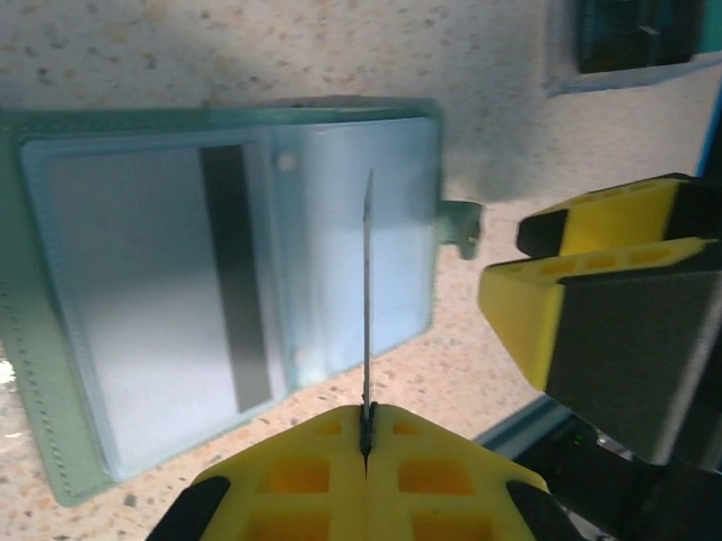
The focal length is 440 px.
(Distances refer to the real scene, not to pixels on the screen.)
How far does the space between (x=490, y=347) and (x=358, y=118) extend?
0.570ft

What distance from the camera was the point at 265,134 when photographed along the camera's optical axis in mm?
131

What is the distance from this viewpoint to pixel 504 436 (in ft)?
1.067

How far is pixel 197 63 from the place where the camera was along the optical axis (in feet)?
0.393

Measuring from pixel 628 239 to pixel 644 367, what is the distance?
8.9cm

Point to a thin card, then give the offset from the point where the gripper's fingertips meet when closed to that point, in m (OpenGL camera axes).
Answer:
[367, 294], offset (0.001, 0.025, -0.079)

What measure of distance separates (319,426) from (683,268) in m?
0.092

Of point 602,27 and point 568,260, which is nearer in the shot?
point 568,260

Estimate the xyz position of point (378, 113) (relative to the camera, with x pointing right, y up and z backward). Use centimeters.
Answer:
(0.7, 6.0, -16.7)

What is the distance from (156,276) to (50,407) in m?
0.045

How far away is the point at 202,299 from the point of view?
12.7 centimetres

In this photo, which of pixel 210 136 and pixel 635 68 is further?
pixel 635 68

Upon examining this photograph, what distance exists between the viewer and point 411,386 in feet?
0.744

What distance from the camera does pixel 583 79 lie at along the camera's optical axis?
237mm

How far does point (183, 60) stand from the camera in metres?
0.117

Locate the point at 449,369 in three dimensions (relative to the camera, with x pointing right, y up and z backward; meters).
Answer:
(0.050, -0.056, -0.248)

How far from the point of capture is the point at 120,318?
113 millimetres

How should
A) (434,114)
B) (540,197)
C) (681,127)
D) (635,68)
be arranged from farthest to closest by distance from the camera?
(681,127) → (540,197) → (635,68) → (434,114)
